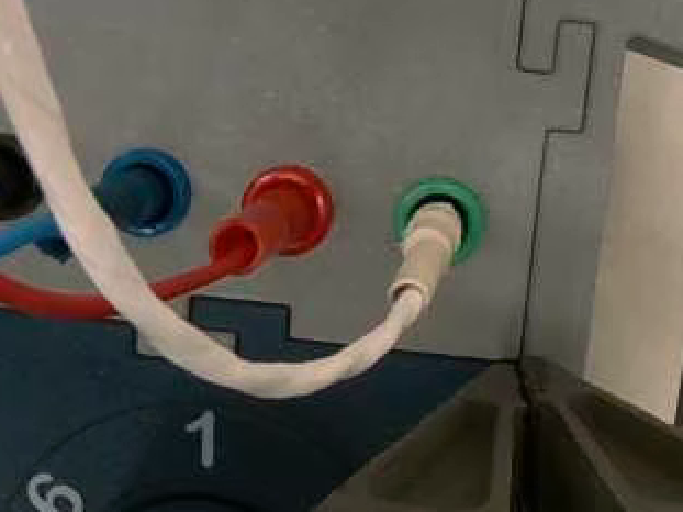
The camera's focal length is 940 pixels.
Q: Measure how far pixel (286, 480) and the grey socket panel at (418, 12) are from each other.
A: About 7.8 cm.
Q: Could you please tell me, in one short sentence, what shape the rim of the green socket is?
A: The rim of the green socket is round, like a ring.
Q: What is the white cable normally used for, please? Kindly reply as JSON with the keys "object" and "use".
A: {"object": "white cable", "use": "making an electrical connection"}
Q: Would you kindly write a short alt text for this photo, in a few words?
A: Coloured cables plugged into a grey panel
